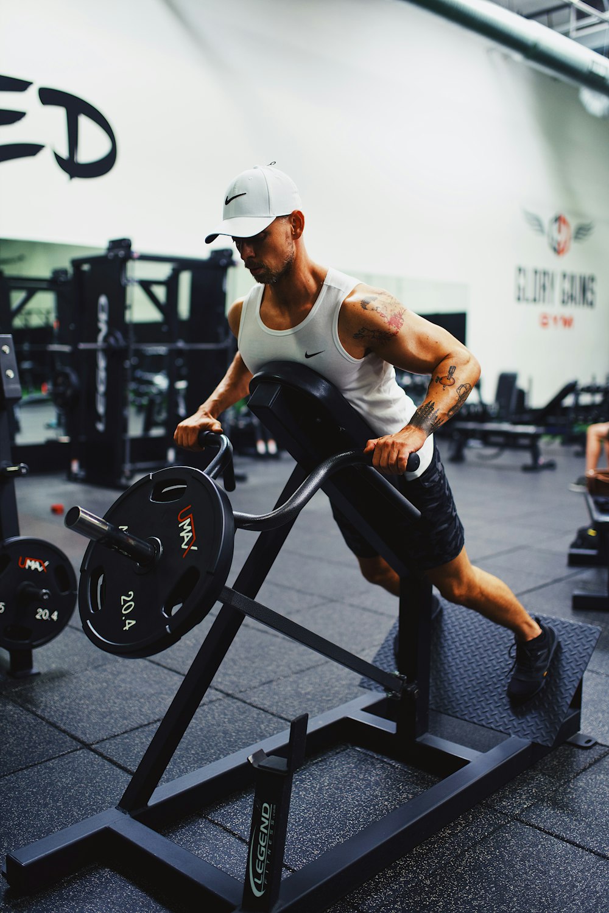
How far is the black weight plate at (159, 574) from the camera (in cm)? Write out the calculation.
Endpoints: (150, 474), (150, 657)
Actual span ≈ 32.1 cm
Apparent span = 657 − 474 = 183 px
Focal length ≈ 800 px
Distance from the camera = focal length × actual span ÷ apparent span = 800 × 32.1 ÷ 183 = 140.3 cm
